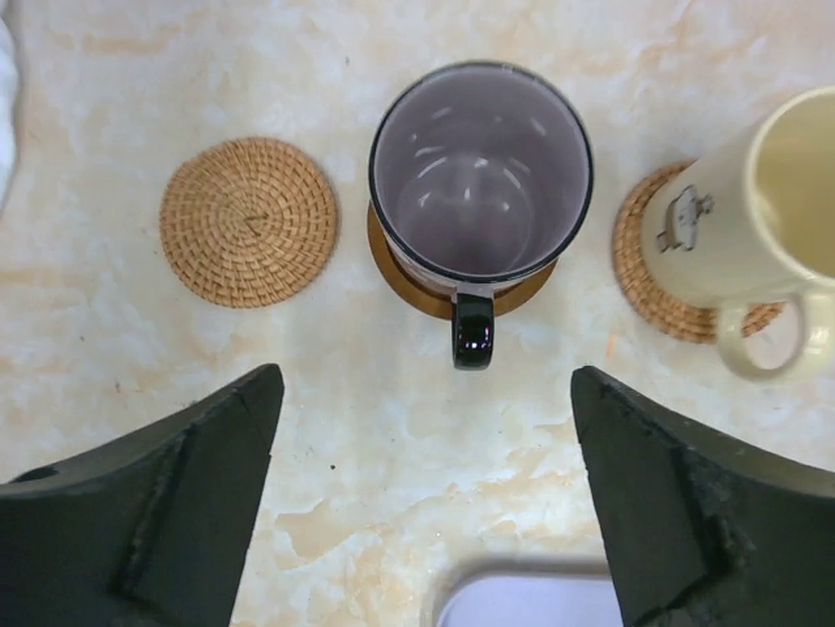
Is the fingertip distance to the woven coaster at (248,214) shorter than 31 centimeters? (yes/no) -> Yes.
